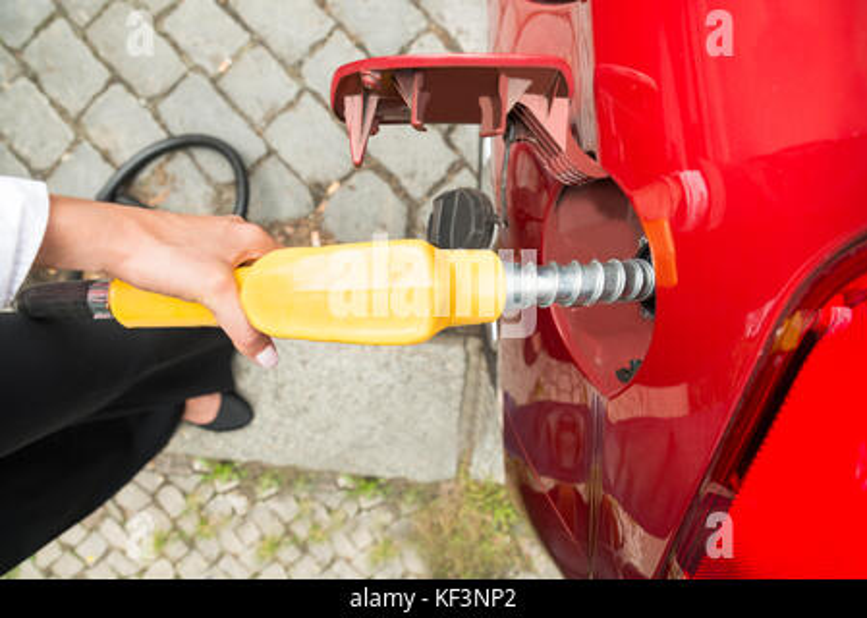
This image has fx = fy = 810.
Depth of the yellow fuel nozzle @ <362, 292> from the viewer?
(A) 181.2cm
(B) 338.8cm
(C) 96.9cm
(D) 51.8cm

D

